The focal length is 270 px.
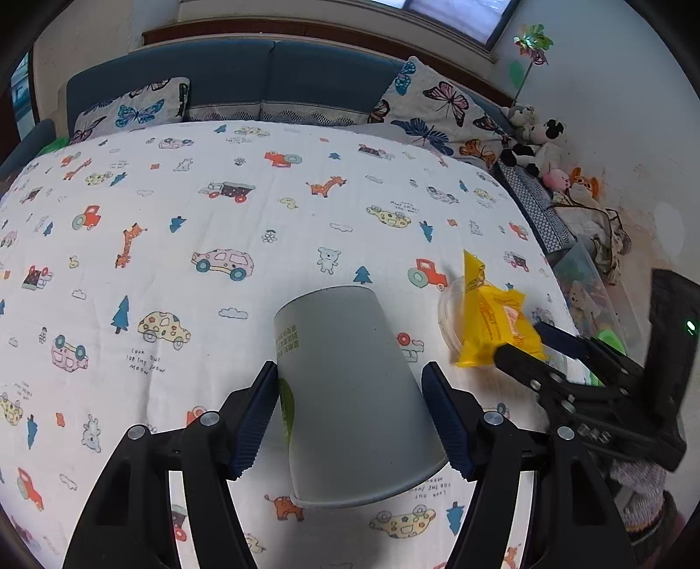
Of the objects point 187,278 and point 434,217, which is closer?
point 187,278

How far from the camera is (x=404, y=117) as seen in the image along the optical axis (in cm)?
83.2

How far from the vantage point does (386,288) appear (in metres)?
0.233

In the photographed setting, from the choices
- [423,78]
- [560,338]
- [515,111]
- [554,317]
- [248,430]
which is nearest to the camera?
[248,430]

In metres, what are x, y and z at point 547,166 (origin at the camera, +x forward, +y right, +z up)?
(0.856, 0.888, 0.592)

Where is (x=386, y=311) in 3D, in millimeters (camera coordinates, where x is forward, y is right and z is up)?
(221, 31, -11)

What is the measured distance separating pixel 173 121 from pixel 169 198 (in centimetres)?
81.0

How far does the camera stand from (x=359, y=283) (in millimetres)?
227

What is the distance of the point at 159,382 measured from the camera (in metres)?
0.144

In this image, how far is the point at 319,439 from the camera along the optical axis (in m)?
0.082

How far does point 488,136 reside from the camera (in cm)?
89.6

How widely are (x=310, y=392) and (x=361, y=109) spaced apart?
1.113 meters

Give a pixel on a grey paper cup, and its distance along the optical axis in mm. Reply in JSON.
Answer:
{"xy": [350, 385], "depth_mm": 91}

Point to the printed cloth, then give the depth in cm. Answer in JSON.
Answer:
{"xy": [175, 245], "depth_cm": 19.5}

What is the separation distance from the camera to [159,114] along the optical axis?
1.975 ft

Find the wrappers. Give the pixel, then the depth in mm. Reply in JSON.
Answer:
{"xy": [490, 324], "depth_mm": 187}

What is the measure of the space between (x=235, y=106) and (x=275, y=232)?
980mm

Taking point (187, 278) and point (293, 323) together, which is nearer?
point (293, 323)

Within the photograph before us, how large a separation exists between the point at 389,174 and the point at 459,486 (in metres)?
0.353

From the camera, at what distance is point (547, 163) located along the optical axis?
2.799 ft
